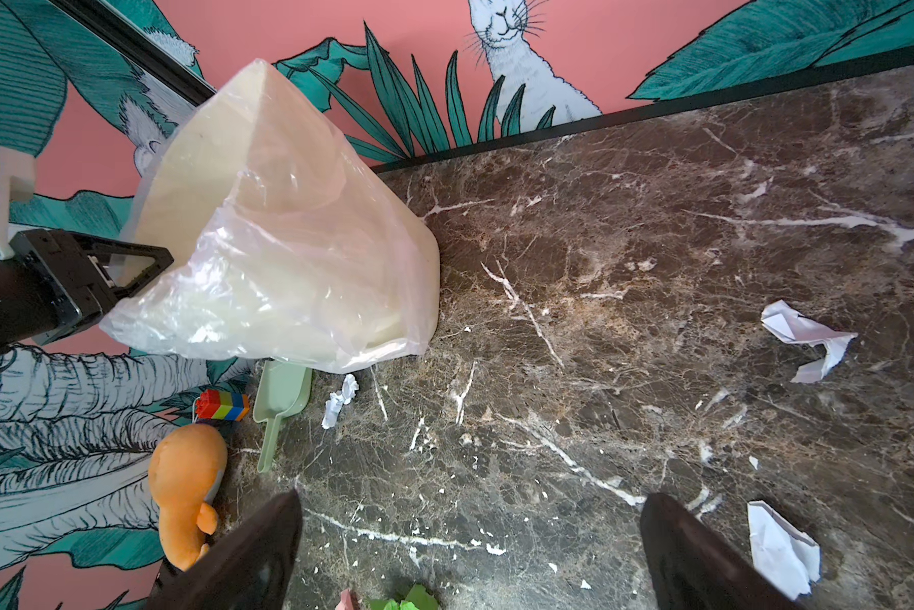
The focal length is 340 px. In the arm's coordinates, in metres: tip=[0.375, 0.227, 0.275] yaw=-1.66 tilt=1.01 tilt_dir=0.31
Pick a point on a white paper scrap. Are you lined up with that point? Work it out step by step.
White paper scrap: pixel (785, 551)
Going straight down, the gripper lands at: (618, 493)
Error right in the image ≈ 0.102 m
Error up in the image ≈ -0.033 m
Image right, in the arm's axes = (cos(yaw), sin(yaw)) = (cos(-1.66), sin(-1.66)) = (-0.089, -0.996)
Image up, in the arm's axes = (-sin(yaw), cos(yaw)) = (0.996, -0.089)
Move = error right × image right + error up × image up = 0.102 × (-0.089, -0.996) + (-0.033) × (0.996, -0.089) = (-0.042, -0.099) m
New position = tip + move = (0.375, 0.227) + (-0.042, -0.099) = (0.333, 0.128) m
Length of the move = √((-0.042)² + (-0.099)²) = 0.108 m
Lined up (within 0.02 m)? 0.108 ≥ 0.02, so no
